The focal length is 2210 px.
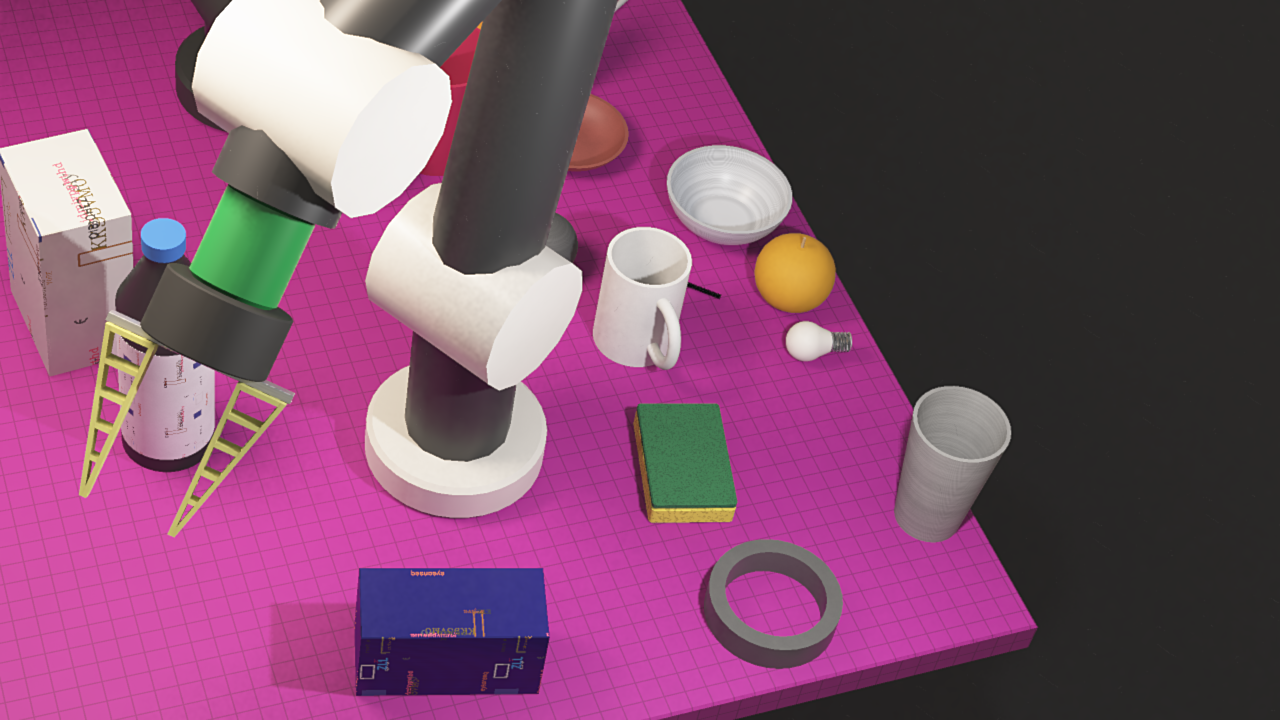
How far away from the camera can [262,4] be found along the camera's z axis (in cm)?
129.0

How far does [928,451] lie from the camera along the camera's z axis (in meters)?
1.63

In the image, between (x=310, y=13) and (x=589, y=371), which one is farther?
(x=589, y=371)

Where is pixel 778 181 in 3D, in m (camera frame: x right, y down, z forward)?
(0.120, -0.154, 1.908)

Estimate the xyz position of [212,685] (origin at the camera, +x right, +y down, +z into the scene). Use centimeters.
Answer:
(-29.6, 22.5, 152.9)

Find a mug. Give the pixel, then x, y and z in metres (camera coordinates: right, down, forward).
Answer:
(640, 309), at (0.000, -0.040, 1.735)

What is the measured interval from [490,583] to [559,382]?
27.0cm

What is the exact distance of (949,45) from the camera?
11.580ft

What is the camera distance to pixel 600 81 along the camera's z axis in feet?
6.61

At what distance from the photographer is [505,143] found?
4.739 feet

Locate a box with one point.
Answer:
[450, 631]

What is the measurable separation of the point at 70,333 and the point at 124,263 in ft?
0.24

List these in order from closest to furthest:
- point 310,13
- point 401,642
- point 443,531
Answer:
point 310,13
point 401,642
point 443,531

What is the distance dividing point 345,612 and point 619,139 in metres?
0.55

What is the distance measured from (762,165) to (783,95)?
149.5 centimetres

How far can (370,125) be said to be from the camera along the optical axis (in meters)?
1.27

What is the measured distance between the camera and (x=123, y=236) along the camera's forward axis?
162.0 cm

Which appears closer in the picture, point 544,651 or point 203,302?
point 203,302

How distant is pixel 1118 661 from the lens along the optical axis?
2.75 meters
